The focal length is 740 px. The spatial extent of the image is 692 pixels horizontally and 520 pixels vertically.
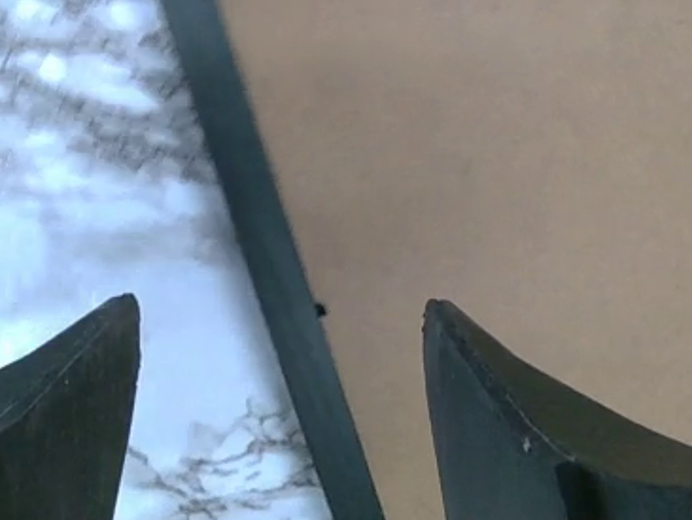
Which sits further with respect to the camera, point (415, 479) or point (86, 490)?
point (415, 479)

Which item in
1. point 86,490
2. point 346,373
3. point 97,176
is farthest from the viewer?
point 346,373

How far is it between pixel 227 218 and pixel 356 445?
0.082 meters

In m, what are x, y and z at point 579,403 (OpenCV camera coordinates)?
(0.029, 0.018, 0.094)

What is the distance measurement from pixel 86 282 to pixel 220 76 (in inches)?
2.85

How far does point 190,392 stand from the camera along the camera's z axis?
9.11 inches

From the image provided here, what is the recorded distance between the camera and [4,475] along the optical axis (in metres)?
0.083

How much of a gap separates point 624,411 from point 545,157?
9.5 centimetres

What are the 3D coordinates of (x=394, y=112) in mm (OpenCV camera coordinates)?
(14, -44, 218)

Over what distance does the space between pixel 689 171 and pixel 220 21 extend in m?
0.160

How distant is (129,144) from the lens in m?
0.210

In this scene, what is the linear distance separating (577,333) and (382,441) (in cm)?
7.4

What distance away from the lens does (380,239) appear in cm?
22.5

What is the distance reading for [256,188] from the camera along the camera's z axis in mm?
210

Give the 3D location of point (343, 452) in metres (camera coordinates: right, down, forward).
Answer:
(-0.001, 0.060, 0.236)

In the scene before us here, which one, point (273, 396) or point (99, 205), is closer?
point (99, 205)

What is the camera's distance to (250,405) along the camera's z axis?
0.779 ft

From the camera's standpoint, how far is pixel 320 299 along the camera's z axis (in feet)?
0.737

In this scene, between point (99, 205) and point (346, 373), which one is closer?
point (99, 205)

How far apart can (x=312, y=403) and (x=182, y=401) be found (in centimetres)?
4.1

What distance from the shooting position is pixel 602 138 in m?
0.237

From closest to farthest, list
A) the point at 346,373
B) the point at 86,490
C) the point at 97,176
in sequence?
the point at 86,490 → the point at 97,176 → the point at 346,373

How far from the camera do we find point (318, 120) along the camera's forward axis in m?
0.212
